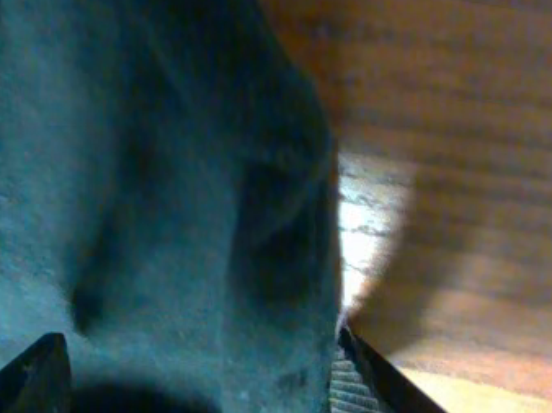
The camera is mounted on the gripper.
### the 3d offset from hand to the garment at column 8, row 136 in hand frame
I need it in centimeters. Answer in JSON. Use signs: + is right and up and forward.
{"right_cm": -2.9, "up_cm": 4.4, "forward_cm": 0.4}

